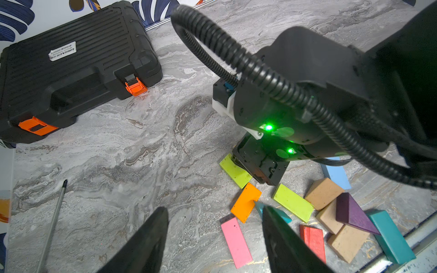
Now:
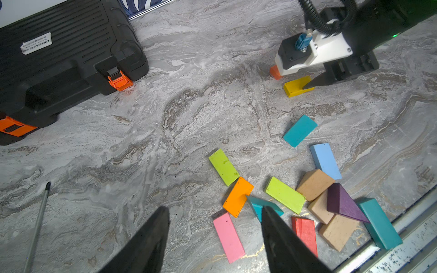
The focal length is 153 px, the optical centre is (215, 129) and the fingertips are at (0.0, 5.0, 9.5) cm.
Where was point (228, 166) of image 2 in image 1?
[238, 172]
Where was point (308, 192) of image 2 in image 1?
[316, 200]
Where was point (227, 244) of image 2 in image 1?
[235, 249]
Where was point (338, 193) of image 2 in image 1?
[347, 202]
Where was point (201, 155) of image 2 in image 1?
[210, 159]
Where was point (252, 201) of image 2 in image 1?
[260, 207]
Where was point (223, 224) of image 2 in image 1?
[231, 229]
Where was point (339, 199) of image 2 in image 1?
[348, 209]
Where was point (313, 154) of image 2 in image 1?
[321, 163]
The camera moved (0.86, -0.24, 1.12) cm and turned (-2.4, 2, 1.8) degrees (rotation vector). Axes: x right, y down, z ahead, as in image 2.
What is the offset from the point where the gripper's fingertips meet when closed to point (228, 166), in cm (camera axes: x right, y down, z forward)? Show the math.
In image 1: (238, 172)
Lens distortion: small
Without the rotation = (238, 172) rotated by (2.4, -2, -1.8) degrees = (234, 164)
Disparity in x = 234 - 228 = 6 px, too small to triangulate
Estimated depth: about 28.4 cm
Right of the camera: about 2.5 cm
Down from the camera: about 6.6 cm
From the fingertips = (right, down, depth) - fingertips = (2.5, 6.6, 28.4) - (0.0, 5.0, 9.5) = (2.5, 1.6, 18.9) cm
Would closing now pinch that exact spot? no
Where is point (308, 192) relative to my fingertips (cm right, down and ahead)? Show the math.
In image 1: (316, 200)
Lens distortion: small
Without the rotation = (316, 200) rotated by (2.4, -2, -1.8) degrees = (309, 188)
Disparity in y = 188 - 192 = -4 px, too small to triangulate
Estimated depth: about 26.2 cm
Right of the camera: about 16.0 cm
Down from the camera: about 10.1 cm
From the fingertips = (right, down, depth) - fingertips = (16.0, 10.1, 26.2) - (0.0, 5.0, 9.5) = (16.0, 5.1, 16.7) cm
Would closing now pinch that exact spot? no
